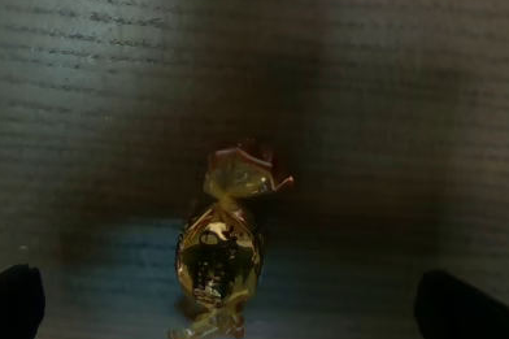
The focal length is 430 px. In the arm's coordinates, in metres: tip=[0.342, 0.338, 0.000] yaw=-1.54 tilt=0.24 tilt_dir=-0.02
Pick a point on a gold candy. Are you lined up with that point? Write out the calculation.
Gold candy: pixel (220, 246)
Where the gripper would land: (235, 269)
Gap right in the image ~ -0.004 m
Gap up in the image ~ 0.007 m
Image right, in the arm's axes = (cos(yaw), sin(yaw)) = (cos(-1.54), sin(-1.54)) = (0.031, -1.000)
Image up, in the arm's axes = (-sin(yaw), cos(yaw)) = (1.000, 0.031)
Move = gap right * image right + gap up * image up = -0.004 * (0.031, -1.000) + 0.007 * (1.000, 0.031) = (0.007, 0.004) m
Target = tip + move = (0.342, 0.338) + (0.007, 0.004) = (0.349, 0.342) m
Distance to move = sqrt(0.007**2 + 0.004**2) = 0.008 m
Lined up (within 0.02 m)? 0.008 < 0.02, so yes
